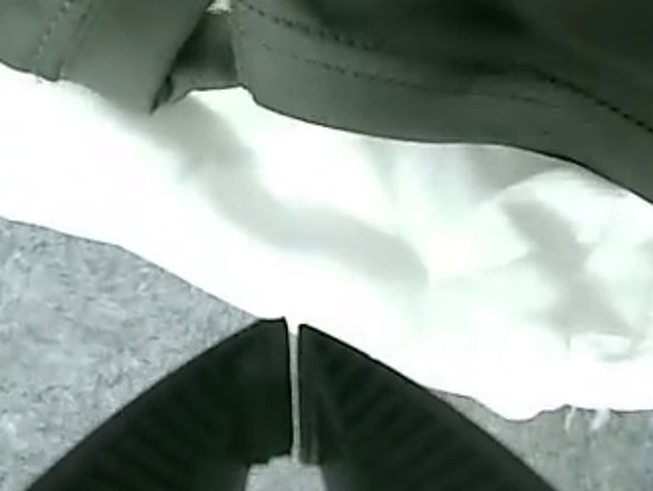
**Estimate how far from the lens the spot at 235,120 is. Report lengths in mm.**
173 millimetres

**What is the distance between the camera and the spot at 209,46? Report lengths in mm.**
163 millimetres

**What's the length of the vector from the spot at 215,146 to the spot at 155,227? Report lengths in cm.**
1.9 centimetres

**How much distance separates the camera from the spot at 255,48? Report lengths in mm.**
160 millimetres

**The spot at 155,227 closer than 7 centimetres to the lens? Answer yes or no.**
No

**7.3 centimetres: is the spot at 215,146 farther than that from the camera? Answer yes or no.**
Yes

